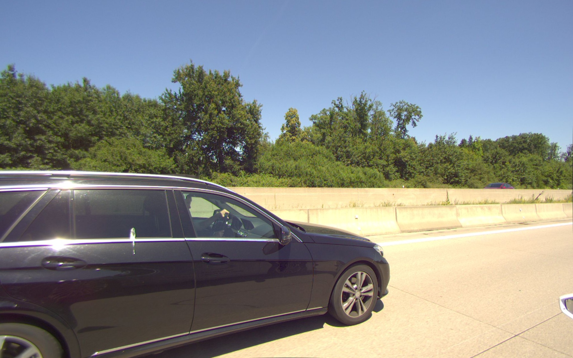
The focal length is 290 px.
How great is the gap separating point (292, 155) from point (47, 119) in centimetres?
3309

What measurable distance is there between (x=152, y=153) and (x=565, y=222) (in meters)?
37.6

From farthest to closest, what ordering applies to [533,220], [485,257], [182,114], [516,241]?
[182,114], [533,220], [516,241], [485,257]

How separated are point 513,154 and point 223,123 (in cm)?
6849

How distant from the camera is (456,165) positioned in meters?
54.0

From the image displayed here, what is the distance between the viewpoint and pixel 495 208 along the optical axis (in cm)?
1319

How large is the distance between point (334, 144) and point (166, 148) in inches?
979

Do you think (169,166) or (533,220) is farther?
(169,166)

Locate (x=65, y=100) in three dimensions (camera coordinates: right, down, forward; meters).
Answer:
(-30.61, -10.66, 40.37)

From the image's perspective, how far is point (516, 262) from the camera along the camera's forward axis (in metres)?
5.68

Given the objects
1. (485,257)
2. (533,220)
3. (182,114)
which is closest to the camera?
(485,257)

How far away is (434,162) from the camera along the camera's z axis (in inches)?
2106

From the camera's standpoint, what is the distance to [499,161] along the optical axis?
214 feet

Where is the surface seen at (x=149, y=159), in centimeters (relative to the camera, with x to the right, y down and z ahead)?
(-1583, -237, 3338)

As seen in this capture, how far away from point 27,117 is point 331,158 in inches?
1593

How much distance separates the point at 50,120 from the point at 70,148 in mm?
4447

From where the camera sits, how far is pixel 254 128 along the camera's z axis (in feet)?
123

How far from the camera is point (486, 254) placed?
245 inches

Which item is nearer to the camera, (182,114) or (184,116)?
(184,116)

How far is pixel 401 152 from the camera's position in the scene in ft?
169

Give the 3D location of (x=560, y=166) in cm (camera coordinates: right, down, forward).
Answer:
(7130, -371, 7703)

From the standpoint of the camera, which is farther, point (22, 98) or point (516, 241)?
point (22, 98)

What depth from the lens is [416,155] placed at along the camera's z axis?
54.7 meters
